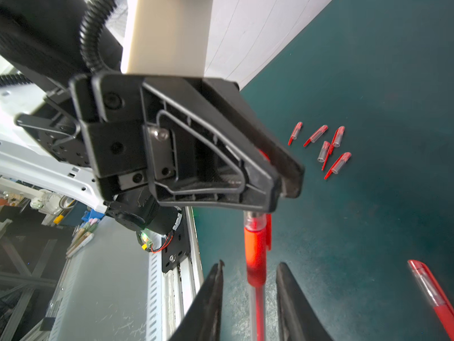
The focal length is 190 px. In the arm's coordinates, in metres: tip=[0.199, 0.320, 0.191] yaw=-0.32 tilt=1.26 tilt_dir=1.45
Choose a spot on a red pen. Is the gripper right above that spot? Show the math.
Red pen: pixel (429, 286)
Going straight down, the gripper lands at: (246, 275)
Gap right in the image ≈ 0.096 m
Gap up in the image ≈ 0.019 m (measured in the arm's xy plane; from this camera angle, the point appears below the landing spot)
Image right, in the arm's axes = (cos(yaw), sin(yaw)) = (cos(-0.32), sin(-0.32)) = (0.949, -0.315)
Image up, in the arm's axes = (-sin(yaw), cos(yaw)) = (0.315, 0.949)
Move = gap right × image right + gap up × image up = 0.096 × (0.949, -0.315) + 0.019 × (0.315, 0.949) = (0.097, -0.012) m
New position = tip + move = (0.199, 0.320) + (0.097, -0.012) = (0.296, 0.308) m
Length of the move = √(0.097² + (-0.012)²) = 0.098 m
Lined up (within 0.02 m)? 0.098 ≥ 0.02, so no
